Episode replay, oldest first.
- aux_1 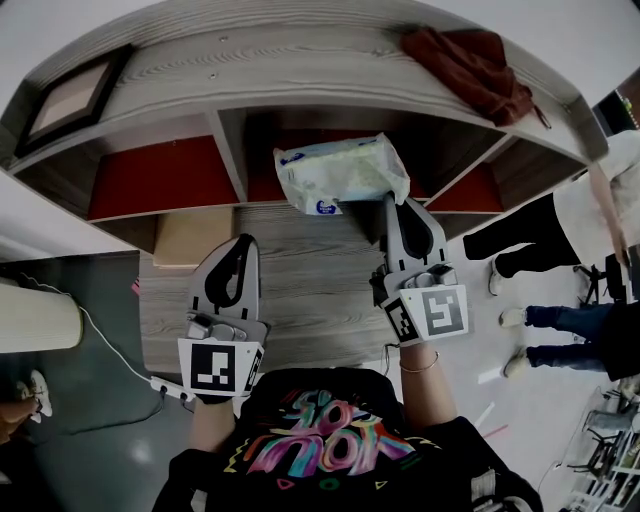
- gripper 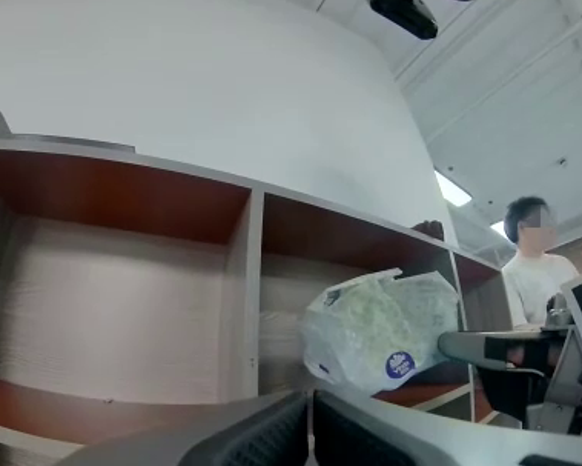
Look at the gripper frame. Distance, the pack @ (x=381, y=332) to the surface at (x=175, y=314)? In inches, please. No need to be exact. approximately 9 inches
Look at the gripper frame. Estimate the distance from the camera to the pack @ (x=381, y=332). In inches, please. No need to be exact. approximately 7 inches
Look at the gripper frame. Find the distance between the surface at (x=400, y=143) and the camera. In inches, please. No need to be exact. approximately 28 inches
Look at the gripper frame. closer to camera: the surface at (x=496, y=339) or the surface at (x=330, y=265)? the surface at (x=496, y=339)
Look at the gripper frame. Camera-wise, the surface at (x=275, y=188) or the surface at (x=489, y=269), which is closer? the surface at (x=275, y=188)
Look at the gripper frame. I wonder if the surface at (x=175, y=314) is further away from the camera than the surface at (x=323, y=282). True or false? false
